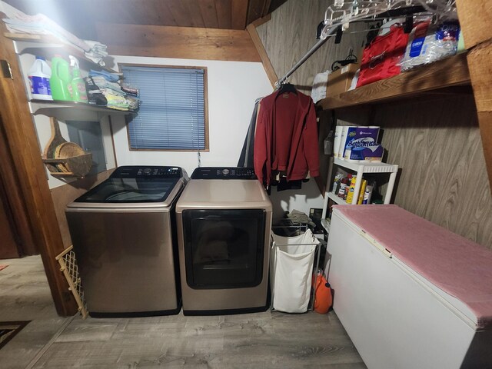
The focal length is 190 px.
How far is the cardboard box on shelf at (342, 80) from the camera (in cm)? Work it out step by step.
Edges: (358, 63), (326, 97)
True size ≈ 36.7 cm
Size in pixels = √((358 - 326)² + (97 - 63)²) = 47 px
Distance = focal length · true size / size in pixels = 190 · 36.7 / 47 = 148.4 cm
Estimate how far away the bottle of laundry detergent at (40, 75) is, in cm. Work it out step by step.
Edges: (38, 56), (40, 99)
True size ≈ 26.1 cm
Size in pixels = √((40 - 38)² + (99 - 56)²) = 43 px
Distance = focal length · true size / size in pixels = 190 · 26.1 / 43 = 115.3 cm
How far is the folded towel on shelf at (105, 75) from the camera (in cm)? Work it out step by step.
Edges: (89, 71), (120, 79)
True size ≈ 28.0 cm
Size in pixels = √((120 - 89)² + (79 - 71)²) = 32 px
Distance = focal length · true size / size in pixels = 190 · 28.0 / 32 = 166.2 cm
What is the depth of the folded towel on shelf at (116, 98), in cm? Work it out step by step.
Edges: (100, 90), (128, 110)
True size ≈ 28.7 cm
Size in pixels = √((128 - 100)² + (110 - 90)²) = 34 px
Distance = focal length · true size / size in pixels = 190 · 28.7 / 34 = 160.4 cm
